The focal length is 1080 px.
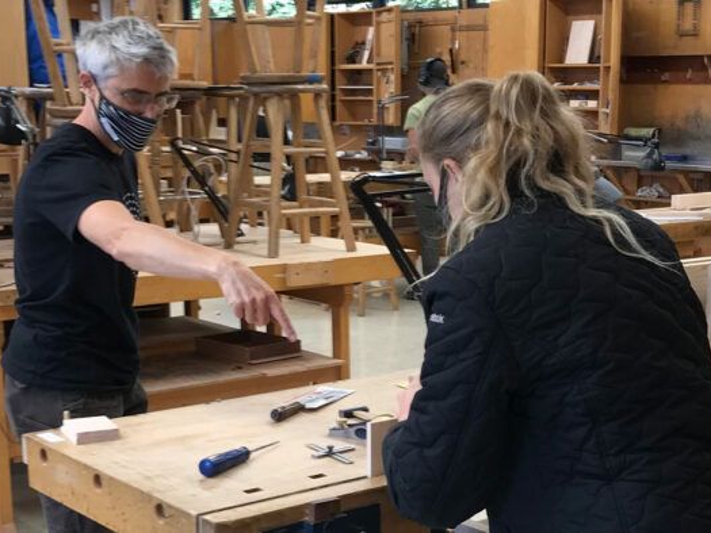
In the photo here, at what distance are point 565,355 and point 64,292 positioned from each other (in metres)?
1.16

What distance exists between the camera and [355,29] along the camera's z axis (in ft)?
37.5

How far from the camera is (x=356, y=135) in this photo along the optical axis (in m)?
11.6

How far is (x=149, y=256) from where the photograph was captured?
6.36 ft

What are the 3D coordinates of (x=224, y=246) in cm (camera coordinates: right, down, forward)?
(-51, -8, 425)

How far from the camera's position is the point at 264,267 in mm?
3812

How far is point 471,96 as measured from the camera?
154 cm

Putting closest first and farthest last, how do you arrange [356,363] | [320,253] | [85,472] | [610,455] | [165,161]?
[610,455], [85,472], [320,253], [165,161], [356,363]

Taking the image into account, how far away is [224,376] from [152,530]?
2009 mm

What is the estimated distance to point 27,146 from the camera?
389 centimetres

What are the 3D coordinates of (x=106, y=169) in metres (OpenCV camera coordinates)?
(-0.50, -0.19, 2.18)

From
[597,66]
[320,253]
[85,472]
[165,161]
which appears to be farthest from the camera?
[597,66]

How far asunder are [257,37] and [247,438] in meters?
2.23

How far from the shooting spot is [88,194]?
2081 mm

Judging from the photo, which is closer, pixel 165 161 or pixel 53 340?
pixel 53 340

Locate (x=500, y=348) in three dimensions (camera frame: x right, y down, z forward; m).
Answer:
(0.19, 0.11, 1.41)

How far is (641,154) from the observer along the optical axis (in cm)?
826

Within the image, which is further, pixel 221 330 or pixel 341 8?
pixel 341 8

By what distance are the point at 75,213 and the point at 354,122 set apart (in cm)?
959

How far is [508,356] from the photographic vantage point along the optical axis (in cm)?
142

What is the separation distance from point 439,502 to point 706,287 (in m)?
1.46

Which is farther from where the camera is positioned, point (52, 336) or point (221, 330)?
point (221, 330)

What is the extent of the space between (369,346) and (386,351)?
146 mm
